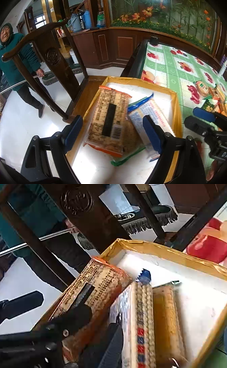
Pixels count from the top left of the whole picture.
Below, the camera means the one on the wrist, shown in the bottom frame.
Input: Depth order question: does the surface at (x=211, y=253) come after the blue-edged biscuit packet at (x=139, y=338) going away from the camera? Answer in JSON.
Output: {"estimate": true}
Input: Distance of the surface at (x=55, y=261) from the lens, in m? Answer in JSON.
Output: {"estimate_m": 0.550}
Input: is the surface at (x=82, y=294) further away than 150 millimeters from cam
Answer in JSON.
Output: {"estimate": true}
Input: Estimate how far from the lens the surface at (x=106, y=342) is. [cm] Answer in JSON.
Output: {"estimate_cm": 10.3}
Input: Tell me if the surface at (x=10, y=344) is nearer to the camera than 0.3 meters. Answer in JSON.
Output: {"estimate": true}
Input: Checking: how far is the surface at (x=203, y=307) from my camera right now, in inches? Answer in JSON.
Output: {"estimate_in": 7.6}
